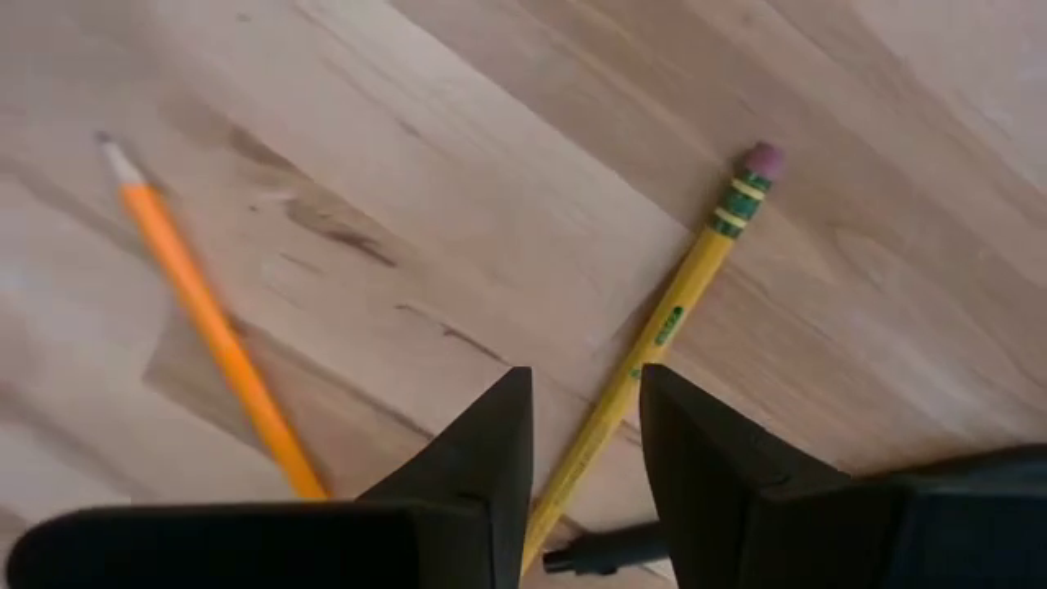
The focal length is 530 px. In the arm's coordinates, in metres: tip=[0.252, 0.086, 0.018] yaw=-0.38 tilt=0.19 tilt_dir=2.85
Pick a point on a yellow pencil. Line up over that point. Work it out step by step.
Yellow pencil: pixel (671, 311)
Spot straight below the gripper: (596, 329)
Error right in the image ≈ 0.017 m
Error up in the image ≈ 0.008 m
Image right, in the arm's axes = (cos(yaw), sin(yaw)) = (cos(-0.38), sin(-0.38)) = (0.929, -0.371)
Image up, in the arm's axes = (-sin(yaw), cos(yaw)) = (0.371, 0.929)
Move = error right × image right + error up × image up = 0.017 × (0.929, -0.371) + 0.008 × (0.371, 0.929) = (0.019, 0.001) m
Target = tip + move = (0.252, 0.086) + (0.019, 0.001) = (0.271, 0.087) m
Length of the move = √(0.019² + 0.001²) = 0.019 m
Lined up to begin with (within 0.02 m)? 0.019 < 0.02, so yes
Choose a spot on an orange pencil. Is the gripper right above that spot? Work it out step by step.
Orange pencil: pixel (215, 328)
Spot straight below the gripper: (596, 329)
Error right in the image ≈ -0.105 m
Error up in the image ≈ -0.005 m
Image right, in the arm's axes = (cos(yaw), sin(yaw)) = (cos(-0.38), sin(-0.38)) = (0.929, -0.371)
Image up, in the arm's axes = (-sin(yaw), cos(yaw)) = (0.371, 0.929)
Move = error right × image right + error up × image up = -0.105 × (0.929, -0.371) + (-0.005) × (0.371, 0.929) = (-0.099, 0.034) m
Target = tip + move = (0.252, 0.086) + (-0.099, 0.034) = (0.153, 0.120) m
Length of the move = √((-0.099)² + 0.034²) = 0.105 m
Lined up (within 0.02 m)? 0.105 ≥ 0.02, so no
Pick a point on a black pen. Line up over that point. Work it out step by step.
Black pen: pixel (597, 555)
Spot straight below the gripper: (596, 329)
Error right in the image ≈ 0.004 m
Error up in the image ≈ -0.070 m
Image right, in the arm's axes = (cos(yaw), sin(yaw)) = (cos(-0.38), sin(-0.38)) = (0.929, -0.371)
Image up, in the arm's axes = (-sin(yaw), cos(yaw)) = (0.371, 0.929)
Move = error right × image right + error up × image up = 0.004 × (0.929, -0.371) + (-0.070) × (0.371, 0.929) = (-0.022, -0.067) m
Target = tip + move = (0.252, 0.086) + (-0.022, -0.067) = (0.230, 0.019) m
Length of the move = √((-0.022)² + (-0.067)²) = 0.071 m
Lined up to begin with (within 0.02 m)? 0.071 ≥ 0.02, so no
